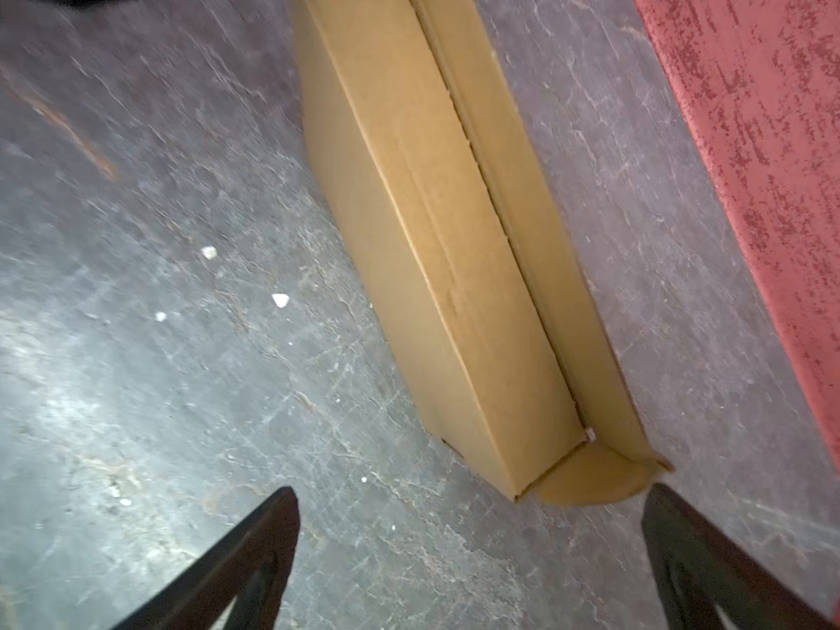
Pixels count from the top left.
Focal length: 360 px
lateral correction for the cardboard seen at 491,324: right
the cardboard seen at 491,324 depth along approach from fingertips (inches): 2
